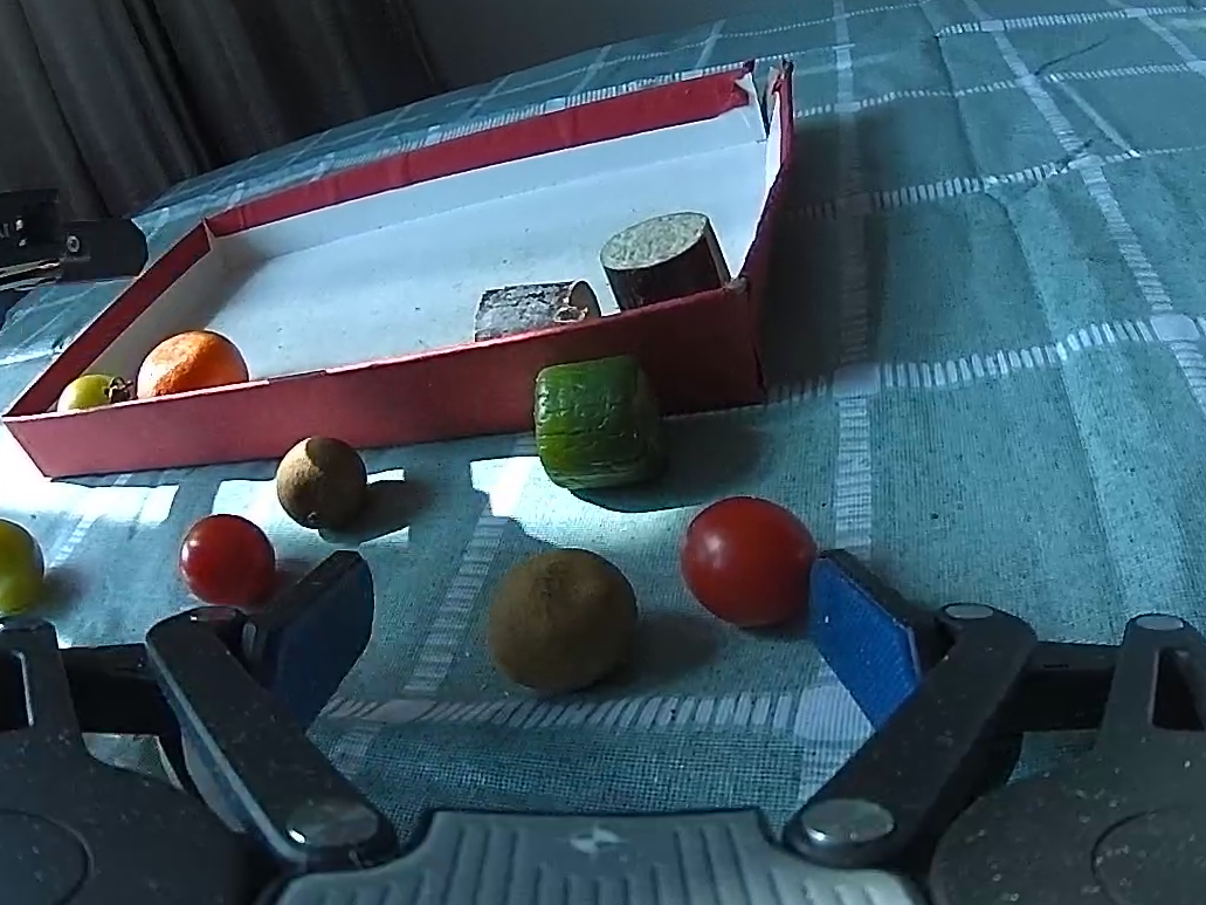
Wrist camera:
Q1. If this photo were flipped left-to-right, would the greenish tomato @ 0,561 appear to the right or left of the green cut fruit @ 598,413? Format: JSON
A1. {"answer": "right"}

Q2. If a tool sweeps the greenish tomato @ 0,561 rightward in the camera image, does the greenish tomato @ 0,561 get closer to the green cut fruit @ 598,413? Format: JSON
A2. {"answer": "yes"}

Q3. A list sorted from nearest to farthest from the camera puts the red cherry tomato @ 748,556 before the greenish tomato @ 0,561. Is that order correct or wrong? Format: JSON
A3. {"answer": "correct"}

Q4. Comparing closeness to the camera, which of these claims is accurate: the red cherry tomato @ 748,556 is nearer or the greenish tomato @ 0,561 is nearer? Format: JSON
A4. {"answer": "the red cherry tomato is nearer"}

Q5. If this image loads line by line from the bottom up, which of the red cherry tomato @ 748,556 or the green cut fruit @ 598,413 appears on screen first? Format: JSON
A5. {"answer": "the red cherry tomato"}

